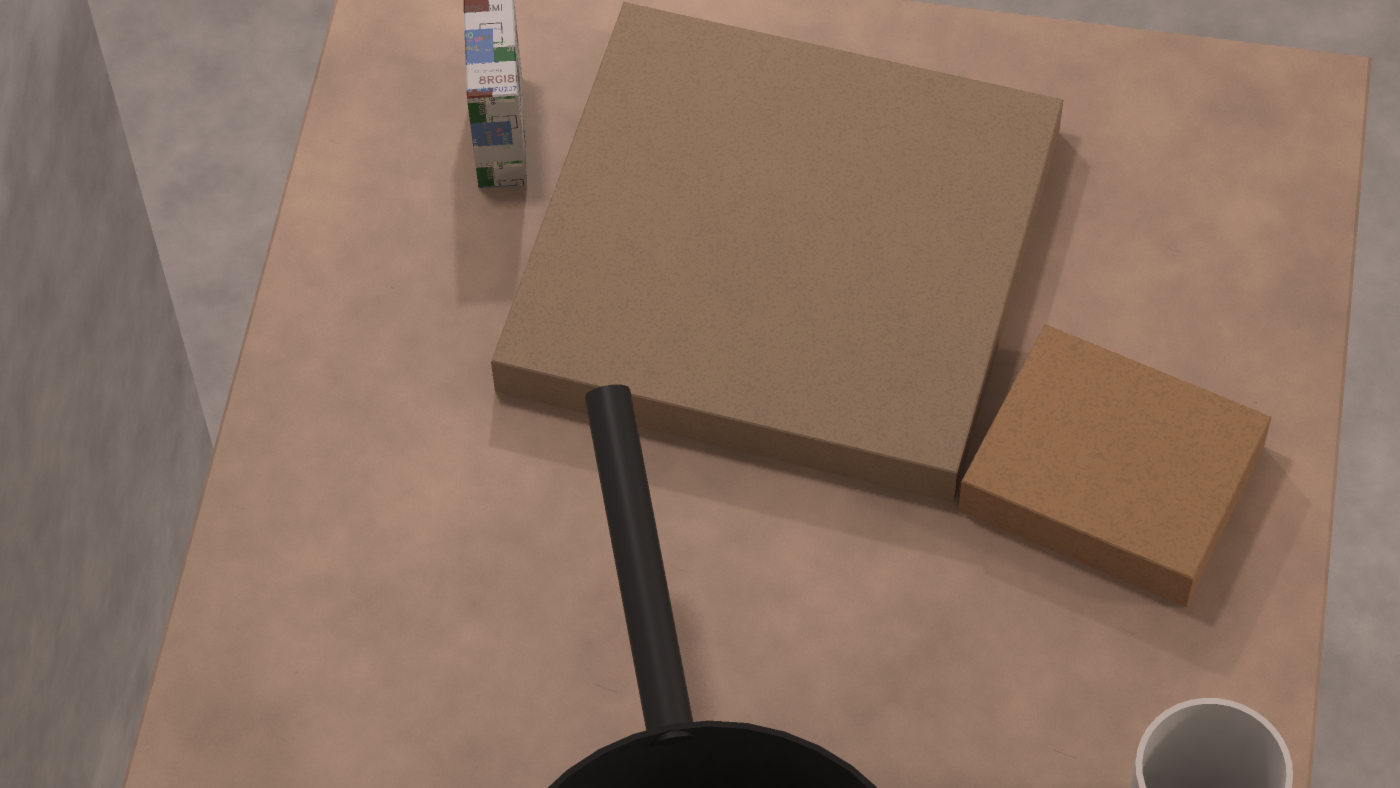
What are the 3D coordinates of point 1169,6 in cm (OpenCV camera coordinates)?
(38.3, -31.6, 282.4)

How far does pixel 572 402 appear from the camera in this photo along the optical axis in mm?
1777

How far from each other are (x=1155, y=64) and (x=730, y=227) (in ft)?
0.870

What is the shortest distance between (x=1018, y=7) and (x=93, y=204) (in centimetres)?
95.8

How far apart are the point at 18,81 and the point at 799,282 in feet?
1.581

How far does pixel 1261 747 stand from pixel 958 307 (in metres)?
0.301

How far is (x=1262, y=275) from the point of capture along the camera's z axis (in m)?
1.819

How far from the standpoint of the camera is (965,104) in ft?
6.033

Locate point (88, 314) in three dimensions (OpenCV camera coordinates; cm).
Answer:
(-38.1, -5.0, 215.8)

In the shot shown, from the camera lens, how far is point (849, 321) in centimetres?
177.2

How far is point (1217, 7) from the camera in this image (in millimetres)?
2823

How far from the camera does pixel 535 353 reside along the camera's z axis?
1765 millimetres

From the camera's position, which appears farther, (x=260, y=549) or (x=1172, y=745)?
(x=260, y=549)

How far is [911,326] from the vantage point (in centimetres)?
177.0

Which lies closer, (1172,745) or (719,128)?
(1172,745)

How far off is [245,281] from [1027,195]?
3.409ft

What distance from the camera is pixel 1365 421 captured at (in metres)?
2.625

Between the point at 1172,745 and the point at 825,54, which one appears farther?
the point at 825,54

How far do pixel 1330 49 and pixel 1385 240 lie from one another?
0.609 ft

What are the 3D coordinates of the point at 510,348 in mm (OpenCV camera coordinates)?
(-97, -23, 1767)

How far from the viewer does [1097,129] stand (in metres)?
1.868
